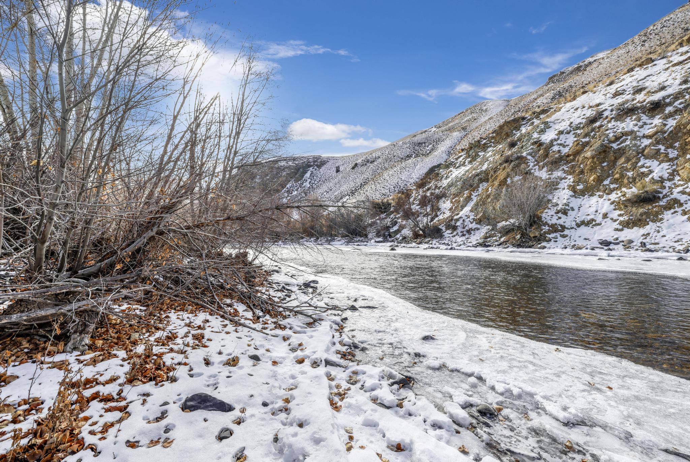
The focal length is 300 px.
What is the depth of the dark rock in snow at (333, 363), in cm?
388.1
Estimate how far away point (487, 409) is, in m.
2.984
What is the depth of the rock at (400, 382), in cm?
348.2
